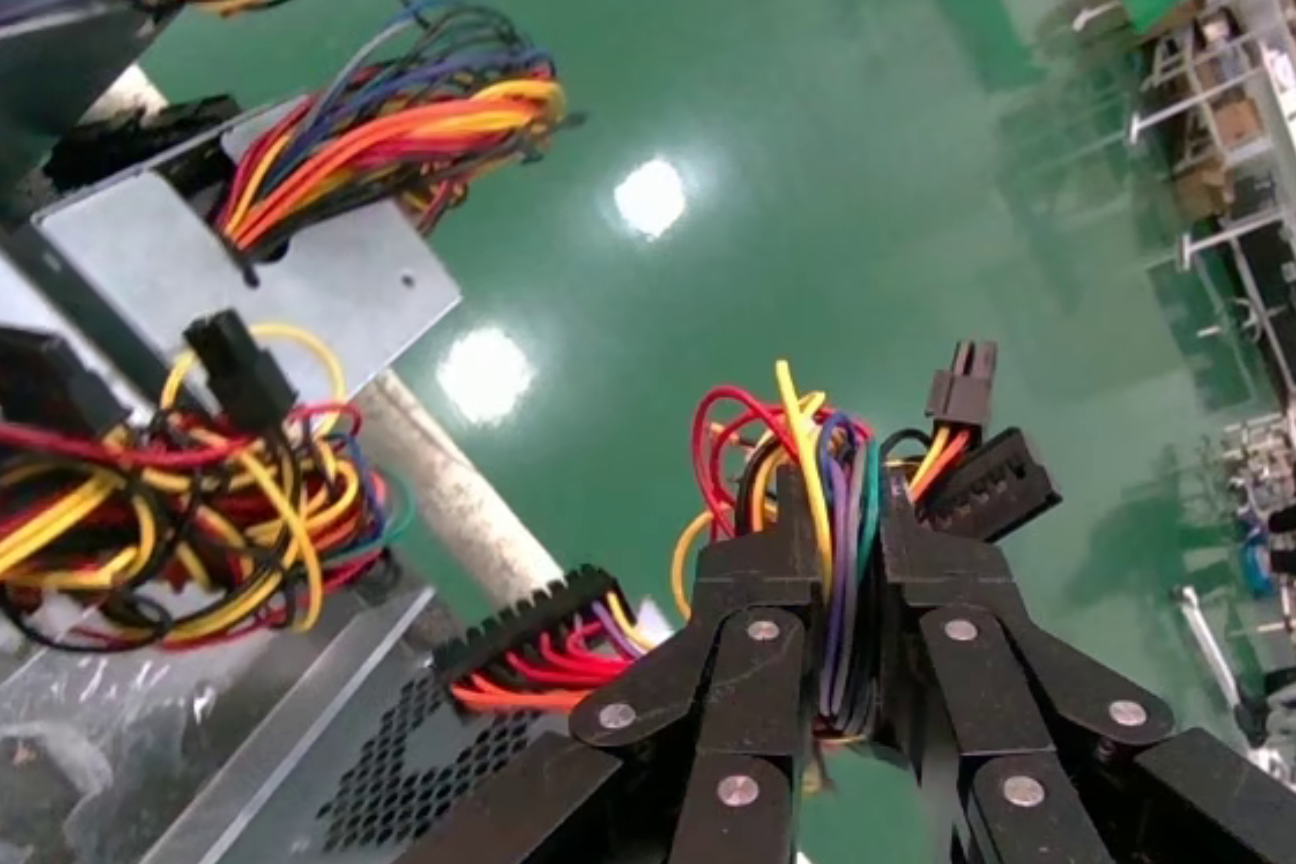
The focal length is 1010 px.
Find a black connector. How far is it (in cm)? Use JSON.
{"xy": [246, 380], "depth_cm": 17.3}
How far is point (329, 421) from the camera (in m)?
0.21
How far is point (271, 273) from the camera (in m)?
0.23
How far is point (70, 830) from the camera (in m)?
0.30
